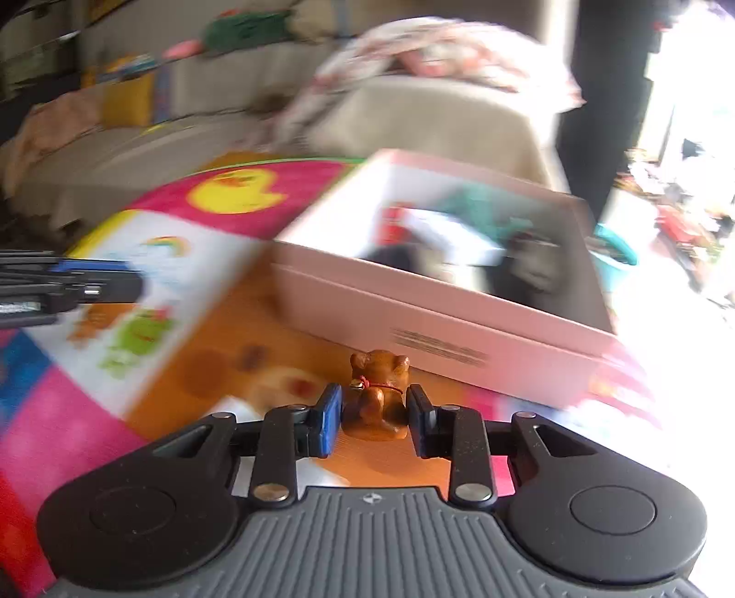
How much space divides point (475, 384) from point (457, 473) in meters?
0.15

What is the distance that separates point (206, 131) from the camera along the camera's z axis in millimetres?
847

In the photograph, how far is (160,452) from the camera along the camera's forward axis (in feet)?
0.22

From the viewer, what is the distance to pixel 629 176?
7.513ft

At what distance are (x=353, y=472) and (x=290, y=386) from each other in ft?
0.21

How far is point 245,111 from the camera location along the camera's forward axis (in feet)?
3.33

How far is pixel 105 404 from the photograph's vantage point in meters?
0.17

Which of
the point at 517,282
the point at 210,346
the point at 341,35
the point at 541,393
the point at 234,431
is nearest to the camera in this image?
the point at 234,431

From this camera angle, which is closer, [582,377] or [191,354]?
[582,377]

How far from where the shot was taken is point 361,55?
46.1 cm

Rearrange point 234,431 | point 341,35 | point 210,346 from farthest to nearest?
point 341,35 → point 210,346 → point 234,431

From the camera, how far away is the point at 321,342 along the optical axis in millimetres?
223

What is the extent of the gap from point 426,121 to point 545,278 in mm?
278

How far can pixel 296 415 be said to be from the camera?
9.7 cm

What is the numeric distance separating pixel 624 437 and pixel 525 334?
119mm

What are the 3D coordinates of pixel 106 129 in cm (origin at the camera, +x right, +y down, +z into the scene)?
(-132.9, -90.8, 114.6)

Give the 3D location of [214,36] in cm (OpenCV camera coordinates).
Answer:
(-57.8, -100.5, 85.7)

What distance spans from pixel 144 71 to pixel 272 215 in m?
1.54

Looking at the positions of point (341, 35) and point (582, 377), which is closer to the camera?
point (582, 377)

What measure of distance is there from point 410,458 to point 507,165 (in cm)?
39.4

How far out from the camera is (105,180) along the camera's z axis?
68.1 centimetres

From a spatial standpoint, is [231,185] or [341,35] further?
[341,35]

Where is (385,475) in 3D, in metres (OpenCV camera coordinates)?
(0.007, 0.085, 0.163)
